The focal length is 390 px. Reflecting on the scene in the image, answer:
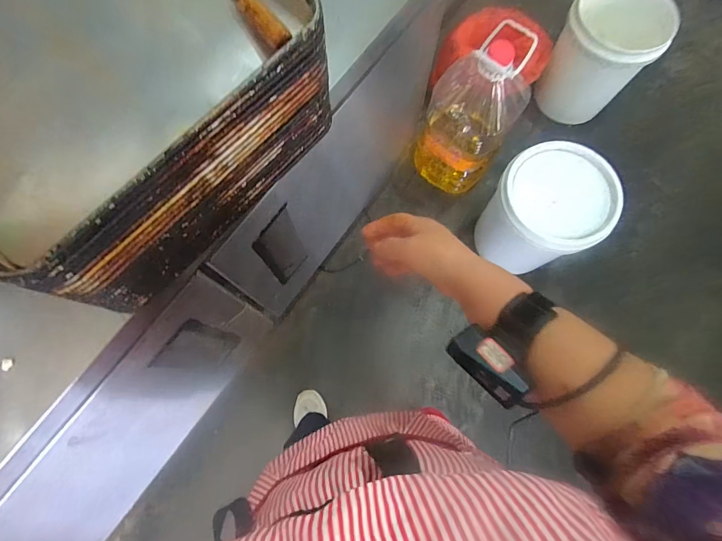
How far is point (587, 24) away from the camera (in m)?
1.19

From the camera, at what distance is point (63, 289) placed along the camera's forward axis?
14.43 inches

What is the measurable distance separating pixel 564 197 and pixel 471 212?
0.34m

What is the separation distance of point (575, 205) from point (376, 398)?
32.70 inches

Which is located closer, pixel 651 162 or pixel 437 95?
pixel 437 95

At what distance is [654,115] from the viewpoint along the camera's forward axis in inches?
63.76

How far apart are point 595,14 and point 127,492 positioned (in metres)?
1.80

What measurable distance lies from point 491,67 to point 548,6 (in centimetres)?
120.2

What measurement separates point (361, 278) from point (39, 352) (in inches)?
36.24

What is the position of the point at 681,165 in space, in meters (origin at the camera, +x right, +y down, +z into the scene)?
(1.203, -0.392, 1.467)

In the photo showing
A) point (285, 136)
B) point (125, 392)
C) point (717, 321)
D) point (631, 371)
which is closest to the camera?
point (631, 371)

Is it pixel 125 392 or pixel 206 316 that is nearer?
pixel 125 392

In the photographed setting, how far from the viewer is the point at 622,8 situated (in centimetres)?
110.7

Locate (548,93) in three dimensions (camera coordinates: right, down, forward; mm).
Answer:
(674, -636, 1403)

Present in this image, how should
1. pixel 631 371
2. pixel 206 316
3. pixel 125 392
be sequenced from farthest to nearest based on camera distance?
pixel 206 316, pixel 125 392, pixel 631 371

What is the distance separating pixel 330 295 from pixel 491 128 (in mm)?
713

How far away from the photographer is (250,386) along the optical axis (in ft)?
4.10

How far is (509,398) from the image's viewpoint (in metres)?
0.32

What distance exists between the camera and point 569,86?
133.4 centimetres

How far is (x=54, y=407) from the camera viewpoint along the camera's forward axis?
0.49 m

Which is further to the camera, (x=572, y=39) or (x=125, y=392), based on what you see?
(x=572, y=39)

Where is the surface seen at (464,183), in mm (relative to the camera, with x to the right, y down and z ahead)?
(365, -306, 1372)

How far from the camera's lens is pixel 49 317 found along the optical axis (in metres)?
0.50
